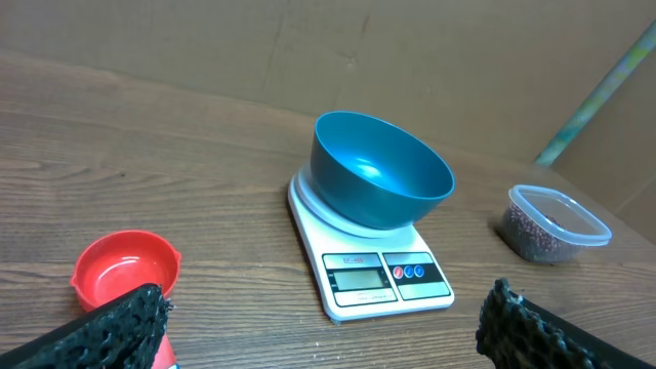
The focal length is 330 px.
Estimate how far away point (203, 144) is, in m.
0.439
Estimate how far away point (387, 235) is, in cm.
36.8
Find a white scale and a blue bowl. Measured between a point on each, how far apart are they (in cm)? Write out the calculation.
White scale: at (379, 276), depth ≈ 33.2 cm
Blue bowl: at (379, 190), depth ≈ 30.5 cm
Offset across the image ≈ 8.6 cm
Depth offset = 33.2 − 30.5 = 2.7 cm
Total distance = √(offset across the image² + depth offset²) = √(8.6² + 2.7²) = 9.0 cm
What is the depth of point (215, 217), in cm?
34.1
